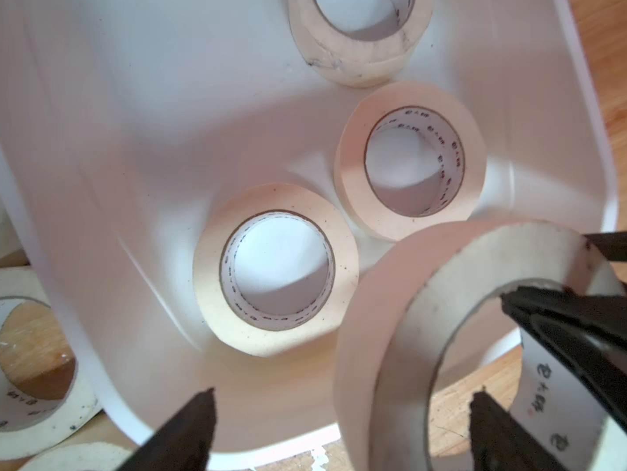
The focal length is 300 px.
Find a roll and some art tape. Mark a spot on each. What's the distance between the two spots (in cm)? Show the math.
Roll: pixel (410, 105), depth ≈ 19.4 cm
Art tape: pixel (260, 333), depth ≈ 18.0 cm
Difference across the image ≈ 16.5 cm
Depth difference = 19.4 - 18.0 = 1.4 cm
Distance = √(difference across the image² + depth difference²) = √(16.5² + 1.4²) = 16.6 cm
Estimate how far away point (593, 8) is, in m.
0.235
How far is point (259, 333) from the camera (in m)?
0.180
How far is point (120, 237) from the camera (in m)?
0.184
